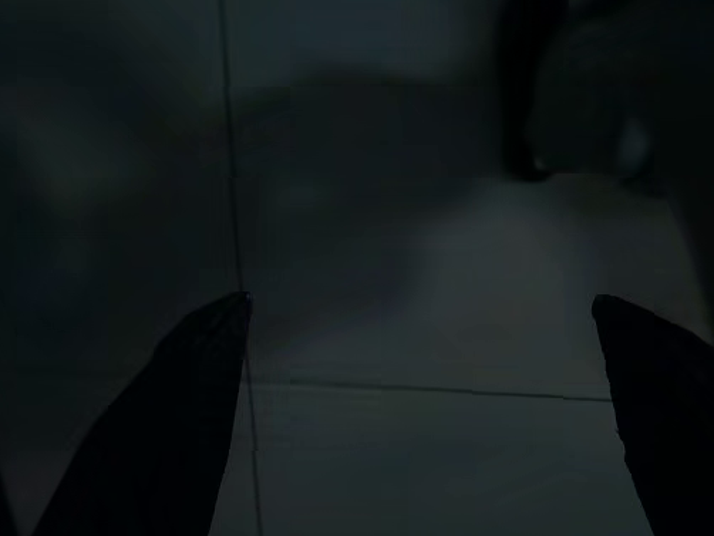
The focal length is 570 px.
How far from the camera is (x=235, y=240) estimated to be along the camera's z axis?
541 mm

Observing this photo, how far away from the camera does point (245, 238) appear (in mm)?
539

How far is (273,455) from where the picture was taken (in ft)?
2.083

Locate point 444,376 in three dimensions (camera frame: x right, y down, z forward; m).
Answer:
(0.091, 0.112, 0.591)

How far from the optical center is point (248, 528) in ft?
2.251

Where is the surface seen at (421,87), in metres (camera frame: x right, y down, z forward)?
(0.054, -0.151, 0.467)

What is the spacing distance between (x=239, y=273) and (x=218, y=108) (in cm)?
15.5

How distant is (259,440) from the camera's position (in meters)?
0.625

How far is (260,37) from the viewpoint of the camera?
463mm

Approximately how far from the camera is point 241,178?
515 mm

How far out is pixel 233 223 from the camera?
1.753 ft

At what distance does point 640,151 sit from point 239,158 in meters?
0.390

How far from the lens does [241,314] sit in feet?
0.342

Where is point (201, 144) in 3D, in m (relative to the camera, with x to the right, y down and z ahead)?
(-0.137, -0.109, 0.503)
